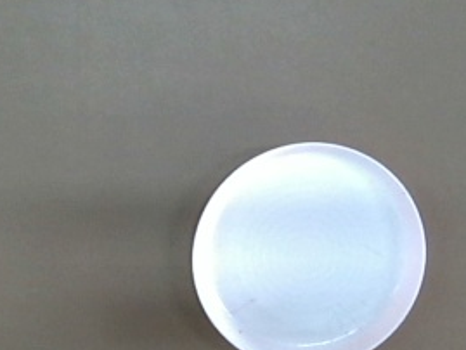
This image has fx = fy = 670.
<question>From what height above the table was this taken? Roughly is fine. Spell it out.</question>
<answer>five hundred thirty-four millimetres</answer>
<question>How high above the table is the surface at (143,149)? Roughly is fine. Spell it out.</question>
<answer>zero millimetres</answer>
